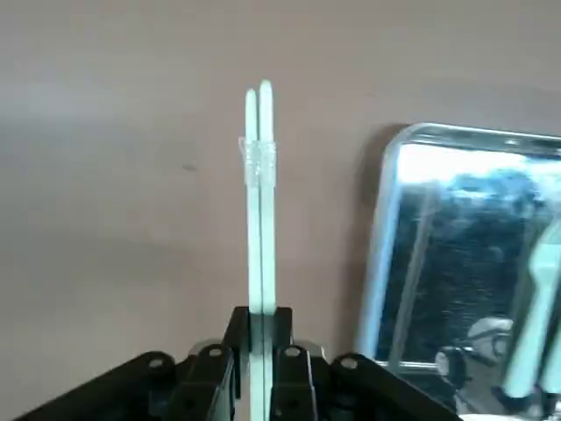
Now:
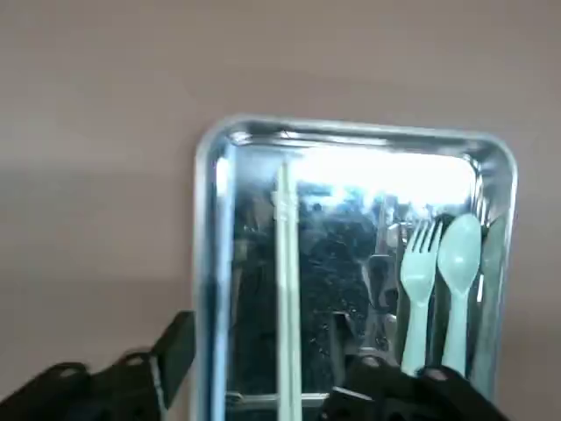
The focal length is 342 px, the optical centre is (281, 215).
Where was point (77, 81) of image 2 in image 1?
[276, 83]
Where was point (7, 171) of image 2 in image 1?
[215, 158]
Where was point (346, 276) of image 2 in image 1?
[483, 261]
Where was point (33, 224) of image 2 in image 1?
[232, 203]
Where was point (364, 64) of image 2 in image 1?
[522, 72]
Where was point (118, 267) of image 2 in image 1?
[295, 242]
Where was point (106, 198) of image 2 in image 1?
[291, 184]
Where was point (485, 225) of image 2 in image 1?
out of view
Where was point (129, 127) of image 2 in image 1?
[315, 124]
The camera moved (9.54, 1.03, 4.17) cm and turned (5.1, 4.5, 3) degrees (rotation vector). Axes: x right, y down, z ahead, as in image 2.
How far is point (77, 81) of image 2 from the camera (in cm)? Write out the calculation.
In image 1: (276, 83)
Lens distortion: small
With the camera's turn undone = (276, 83) rotated by (-5.1, -4.5, -3) degrees = (244, 117)
Disparity in x = 244 - 77 = 167 px
Pixels from centre = 244 - 281 = -37 px
Depth = (focal length × move right - pixels from centre × move ahead) / disparity = (342 × 9.54 - (-37) × 4.17) / 167 = (3262.68 - (-154.29)) / 167 = 3416.97 / 167 = 20.5 cm
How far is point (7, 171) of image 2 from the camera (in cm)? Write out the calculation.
In image 1: (215, 158)
Lens distortion: small
With the camera's turn undone = (215, 158) rotated by (-5.1, -4.5, -3) degrees = (185, 192)
Disparity in x = 185 - 7 = 178 px
Pixels from centre = 185 - 281 = -96 px
Depth = (focal length × move right - pixels from centre × move ahead) / disparity = (342 × 9.54 - (-96) × 4.17) / 178 = (3262.68 - (-400.32)) / 178 = 3663 / 178 = 20.6 cm
